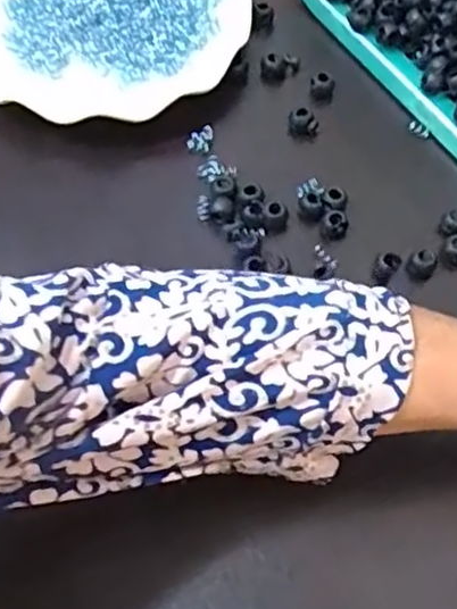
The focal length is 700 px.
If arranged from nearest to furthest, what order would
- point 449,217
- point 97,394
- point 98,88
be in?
1. point 97,394
2. point 449,217
3. point 98,88

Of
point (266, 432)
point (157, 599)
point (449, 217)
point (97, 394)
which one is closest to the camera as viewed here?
point (97, 394)

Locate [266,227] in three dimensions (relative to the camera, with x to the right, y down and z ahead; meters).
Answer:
(0.023, -0.044, 0.408)

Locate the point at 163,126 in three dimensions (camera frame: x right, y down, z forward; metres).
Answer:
(-0.039, -0.107, 0.429)

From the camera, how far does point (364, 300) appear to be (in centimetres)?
27.3

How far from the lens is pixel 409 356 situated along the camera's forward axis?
0.267 meters

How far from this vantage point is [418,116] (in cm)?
44.4

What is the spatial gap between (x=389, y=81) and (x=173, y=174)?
0.155 meters

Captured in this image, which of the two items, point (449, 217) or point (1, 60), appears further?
point (1, 60)

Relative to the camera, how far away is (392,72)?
45.6 cm

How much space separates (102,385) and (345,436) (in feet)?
0.320

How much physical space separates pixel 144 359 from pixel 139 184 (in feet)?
0.786

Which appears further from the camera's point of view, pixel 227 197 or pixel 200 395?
pixel 227 197

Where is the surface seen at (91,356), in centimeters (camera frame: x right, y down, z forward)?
(-4.6, 1.8, 24.3)

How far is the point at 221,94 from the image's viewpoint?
1.455 ft

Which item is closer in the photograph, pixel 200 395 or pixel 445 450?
pixel 200 395

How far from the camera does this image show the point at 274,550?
13.07 inches

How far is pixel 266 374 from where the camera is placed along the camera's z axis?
0.841ft

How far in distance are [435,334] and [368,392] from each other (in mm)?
38

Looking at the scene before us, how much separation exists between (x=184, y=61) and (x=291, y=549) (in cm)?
30.1

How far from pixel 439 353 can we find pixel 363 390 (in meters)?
0.036

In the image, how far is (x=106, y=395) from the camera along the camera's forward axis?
0.789ft

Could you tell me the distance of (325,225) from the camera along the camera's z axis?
1.325 ft
